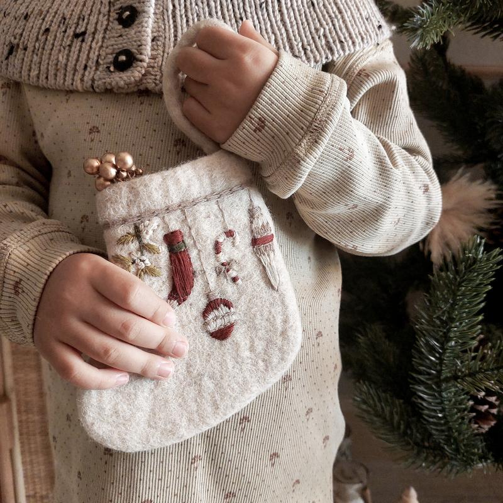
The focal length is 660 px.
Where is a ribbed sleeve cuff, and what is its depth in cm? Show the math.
Location: (288, 123)
Endpoints: (265, 178), (312, 69)
Apparent size = sqrt((312 - 265)**2 + (178 - 69)**2) = 119 px
Real size ~ 8.6 cm
Distance = focal length * real size / apparent size = 660 * 8.6 / 119 = 47.7 cm
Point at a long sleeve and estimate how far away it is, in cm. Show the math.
Location: (345, 150)
Endpoints: (277, 63), (417, 239)
Apparent size = sqrt((417 - 277)**2 + (239 - 63)**2) = 225 px
Real size ~ 17.7 cm
Distance = focal length * real size / apparent size = 660 * 17.7 / 225 = 51.9 cm
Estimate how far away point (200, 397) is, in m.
0.489
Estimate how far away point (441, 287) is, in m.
0.578
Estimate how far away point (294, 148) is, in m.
0.474
